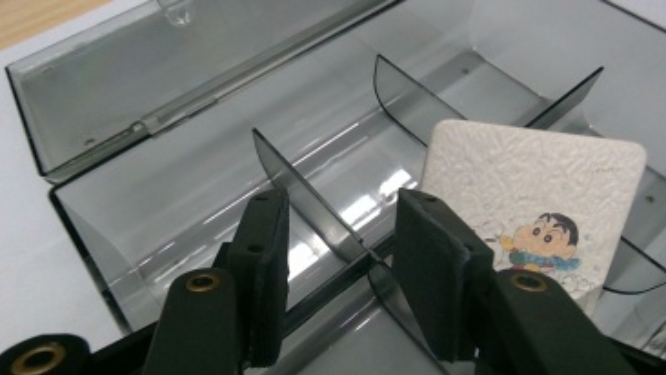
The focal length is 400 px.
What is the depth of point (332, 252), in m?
0.140
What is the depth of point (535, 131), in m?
0.105
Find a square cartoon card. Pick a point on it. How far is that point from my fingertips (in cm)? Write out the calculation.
Where the fingertips would meet: at (348, 244), depth ≈ 11.4 cm
Square cartoon card: at (537, 186), depth ≈ 10.8 cm
Forward = object depth − fingertip depth = 10.8 − 11.4 = -0.6 cm
Right of the fingertips ≈ 5.1 cm
Down from the fingertips ≈ -1.6 cm
Total distance = √(forward² + right² + down²) = √((-0.6)² + 5.1² + (-1.6)²) = 5.4 cm
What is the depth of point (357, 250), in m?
0.120
